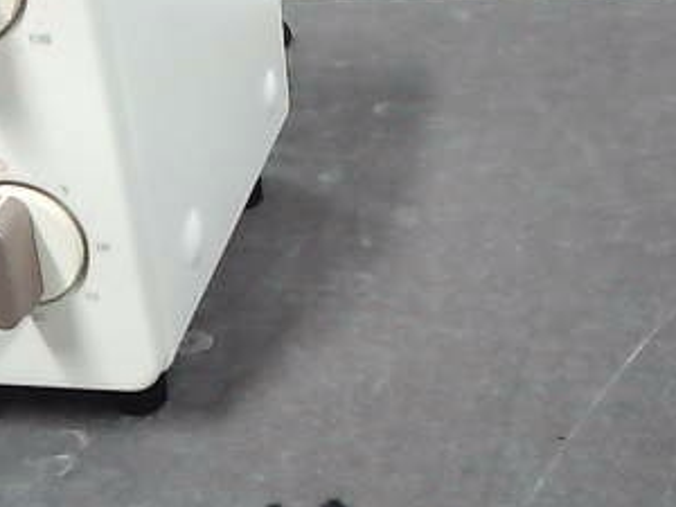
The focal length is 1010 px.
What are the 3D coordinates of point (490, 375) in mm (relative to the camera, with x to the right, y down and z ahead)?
(51, 41, 339)

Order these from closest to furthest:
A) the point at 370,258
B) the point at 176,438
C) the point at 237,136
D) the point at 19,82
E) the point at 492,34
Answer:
the point at 19,82, the point at 176,438, the point at 237,136, the point at 370,258, the point at 492,34

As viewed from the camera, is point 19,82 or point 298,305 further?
point 298,305

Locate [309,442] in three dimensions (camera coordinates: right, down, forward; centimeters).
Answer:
(-0.9, 5.9, 31.4)

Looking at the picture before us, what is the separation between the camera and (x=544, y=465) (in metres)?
0.30

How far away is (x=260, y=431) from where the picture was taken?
1.048 ft

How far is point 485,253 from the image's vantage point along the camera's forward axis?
0.40 meters

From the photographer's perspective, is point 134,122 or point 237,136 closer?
point 134,122

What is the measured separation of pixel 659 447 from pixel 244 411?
12.8cm

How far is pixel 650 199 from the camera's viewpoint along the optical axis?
43.5cm

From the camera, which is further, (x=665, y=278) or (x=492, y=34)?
(x=492, y=34)

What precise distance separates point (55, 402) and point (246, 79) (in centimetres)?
13.5

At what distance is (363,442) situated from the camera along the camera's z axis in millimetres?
313

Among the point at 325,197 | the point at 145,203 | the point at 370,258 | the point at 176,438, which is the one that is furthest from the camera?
the point at 325,197

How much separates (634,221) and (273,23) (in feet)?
0.55

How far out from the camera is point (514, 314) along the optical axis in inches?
14.48

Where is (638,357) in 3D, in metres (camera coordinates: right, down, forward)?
(0.100, 0.035, 0.343)

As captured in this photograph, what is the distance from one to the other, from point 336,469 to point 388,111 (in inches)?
10.51

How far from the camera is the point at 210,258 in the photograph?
1.119ft

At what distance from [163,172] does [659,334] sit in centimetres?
17.9

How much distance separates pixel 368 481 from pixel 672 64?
353mm

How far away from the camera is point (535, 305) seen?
1.223 feet

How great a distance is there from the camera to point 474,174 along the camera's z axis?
1.516ft
